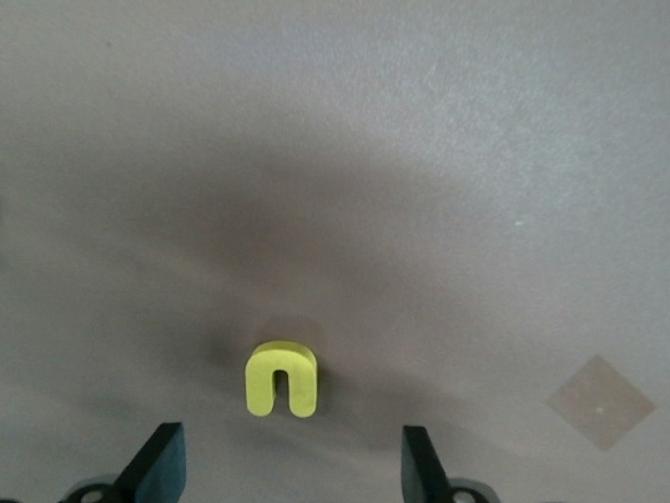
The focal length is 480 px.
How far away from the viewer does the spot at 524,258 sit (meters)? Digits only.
0.154
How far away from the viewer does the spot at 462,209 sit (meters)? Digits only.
0.152
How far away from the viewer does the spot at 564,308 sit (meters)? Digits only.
0.157
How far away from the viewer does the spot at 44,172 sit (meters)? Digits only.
0.155
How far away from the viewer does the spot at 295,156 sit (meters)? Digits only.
0.151
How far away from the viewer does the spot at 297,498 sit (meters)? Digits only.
0.175
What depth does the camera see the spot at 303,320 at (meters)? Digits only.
0.161
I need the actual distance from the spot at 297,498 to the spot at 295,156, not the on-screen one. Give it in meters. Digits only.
0.123
